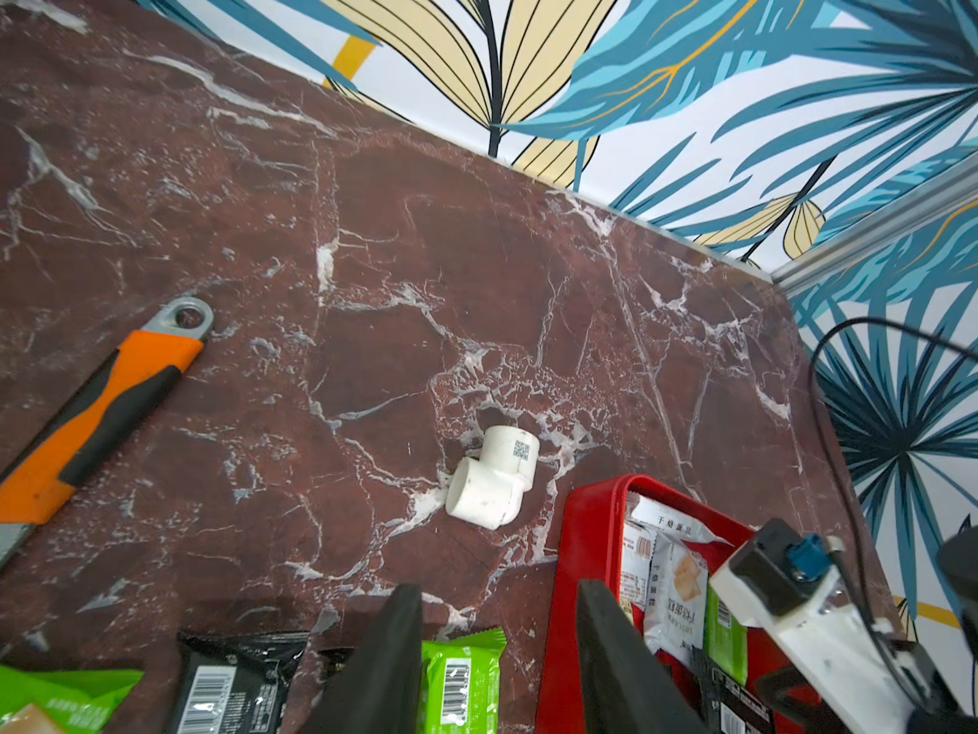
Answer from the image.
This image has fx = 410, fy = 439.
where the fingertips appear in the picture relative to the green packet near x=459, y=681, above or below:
above
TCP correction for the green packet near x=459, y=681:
left: 0.020 m and down: 0.149 m
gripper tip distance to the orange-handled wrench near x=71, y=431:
0.208 m
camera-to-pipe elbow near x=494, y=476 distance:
0.250 m
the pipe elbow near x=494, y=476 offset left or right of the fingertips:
left: 0.002 m
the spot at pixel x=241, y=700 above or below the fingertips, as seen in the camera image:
below
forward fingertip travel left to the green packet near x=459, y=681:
0.061 m
